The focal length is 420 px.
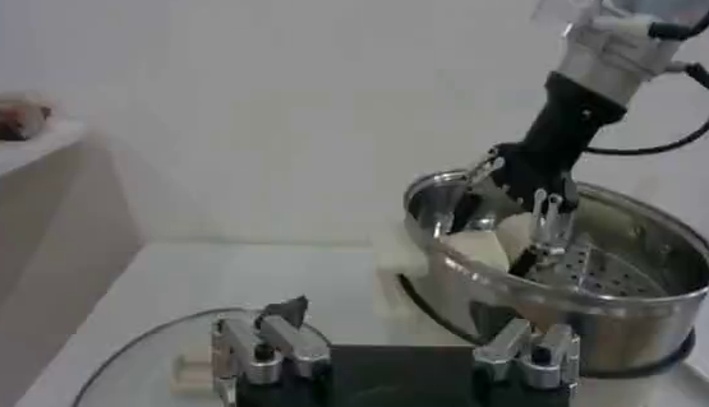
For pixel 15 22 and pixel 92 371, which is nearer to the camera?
pixel 92 371

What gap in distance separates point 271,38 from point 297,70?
5.8 centimetres

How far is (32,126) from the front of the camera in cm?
57.3

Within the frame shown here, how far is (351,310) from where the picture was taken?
61.4 cm

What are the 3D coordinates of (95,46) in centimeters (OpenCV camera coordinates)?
(-38.2, -23.2, 63.1)

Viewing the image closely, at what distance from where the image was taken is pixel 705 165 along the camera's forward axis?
29.25 inches

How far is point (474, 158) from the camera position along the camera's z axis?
722 millimetres

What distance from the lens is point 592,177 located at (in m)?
0.747

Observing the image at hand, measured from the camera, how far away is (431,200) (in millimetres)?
499

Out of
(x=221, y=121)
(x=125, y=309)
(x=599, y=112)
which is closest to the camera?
(x=599, y=112)

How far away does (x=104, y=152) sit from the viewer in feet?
2.302

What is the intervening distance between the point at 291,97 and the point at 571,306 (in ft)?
1.685

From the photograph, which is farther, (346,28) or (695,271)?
(346,28)

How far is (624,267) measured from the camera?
0.476 metres

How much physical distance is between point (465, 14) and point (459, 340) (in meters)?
0.488

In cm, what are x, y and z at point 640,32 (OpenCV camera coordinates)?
(19.7, -11.8, 28.0)

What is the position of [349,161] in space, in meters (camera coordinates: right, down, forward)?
(-0.008, -0.072, 0.718)

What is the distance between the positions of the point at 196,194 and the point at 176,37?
0.254 metres

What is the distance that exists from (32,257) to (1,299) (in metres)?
0.123

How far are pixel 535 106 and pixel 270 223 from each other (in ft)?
1.637

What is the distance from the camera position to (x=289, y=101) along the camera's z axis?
672 mm

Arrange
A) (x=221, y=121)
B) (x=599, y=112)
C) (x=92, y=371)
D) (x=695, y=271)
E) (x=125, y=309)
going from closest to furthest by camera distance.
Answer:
(x=599, y=112) < (x=695, y=271) < (x=92, y=371) < (x=125, y=309) < (x=221, y=121)

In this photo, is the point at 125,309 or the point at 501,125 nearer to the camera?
the point at 125,309
